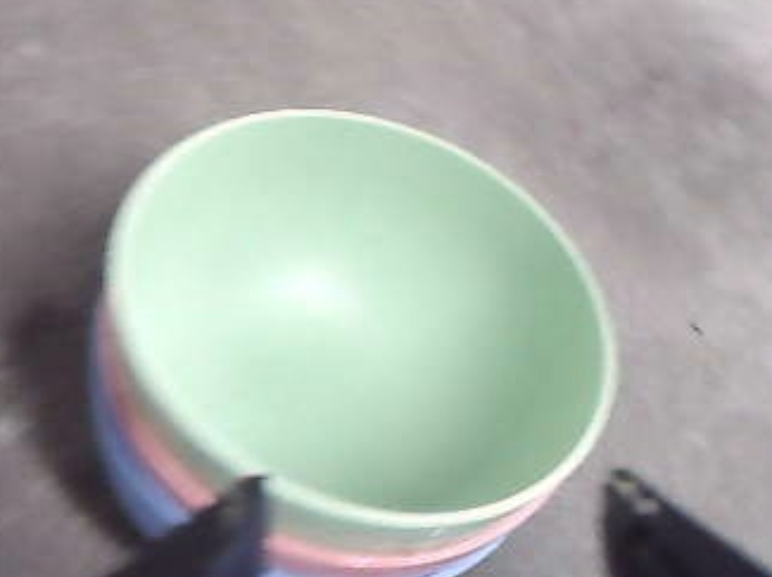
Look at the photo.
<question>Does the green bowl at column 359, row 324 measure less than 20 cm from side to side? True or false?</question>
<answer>true</answer>
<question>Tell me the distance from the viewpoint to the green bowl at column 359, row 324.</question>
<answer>399 mm</answer>
